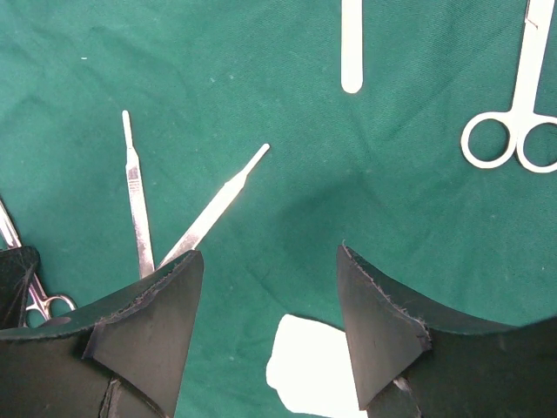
If I'm looking through this camera, how far away is the spot at (493, 306) (mm)? Answer: 187
Camera-to-spot at (15, 206) range (mm)? Answer: 236
Give me the direct distance from the spot at (138, 92) to the spot at (85, 74). I need it in mm. Answer: 38
